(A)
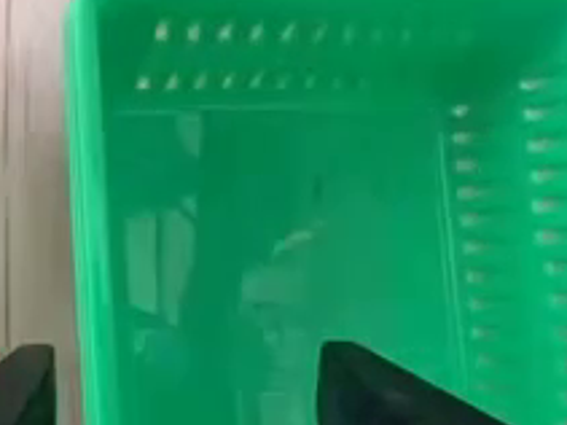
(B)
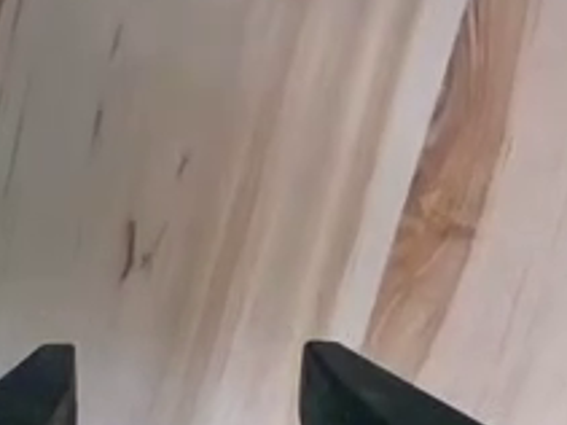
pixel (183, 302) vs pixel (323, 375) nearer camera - pixel (323, 375)
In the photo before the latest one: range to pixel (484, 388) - 0.24 m
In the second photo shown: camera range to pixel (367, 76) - 0.18 m
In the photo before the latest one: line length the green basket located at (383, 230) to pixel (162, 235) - 0.06 m
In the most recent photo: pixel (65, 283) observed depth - 0.17 m
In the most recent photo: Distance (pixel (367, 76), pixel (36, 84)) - 0.07 m
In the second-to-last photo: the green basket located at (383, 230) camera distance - 0.25 m
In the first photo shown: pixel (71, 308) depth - 0.22 m
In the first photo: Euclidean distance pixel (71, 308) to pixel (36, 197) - 0.03 m
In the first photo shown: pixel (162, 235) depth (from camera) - 0.23 m
